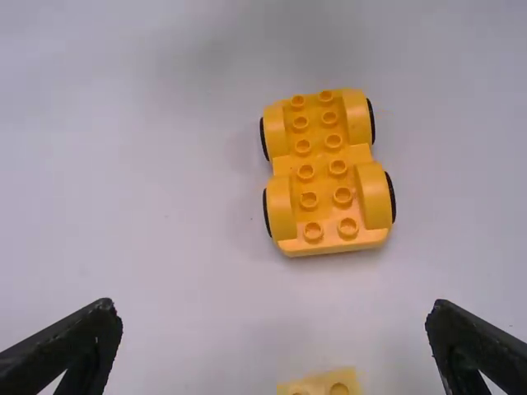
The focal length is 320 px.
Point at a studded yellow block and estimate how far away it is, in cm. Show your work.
Position in the image: (330, 199)
Opposite edges: (270, 179), (380, 165)
Size in the image = √((380 - 270)² + (179 - 165)²) = 111 px
Physical size ≈ 5.0 cm
Depth = focal length × physical size / size in the image = 320 × 5.0 / 111 = 14.4 cm
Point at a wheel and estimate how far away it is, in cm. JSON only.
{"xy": [262, 133], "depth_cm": 18.1}
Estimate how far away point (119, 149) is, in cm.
23.2
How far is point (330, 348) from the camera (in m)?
0.147
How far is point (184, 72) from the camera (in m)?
0.256
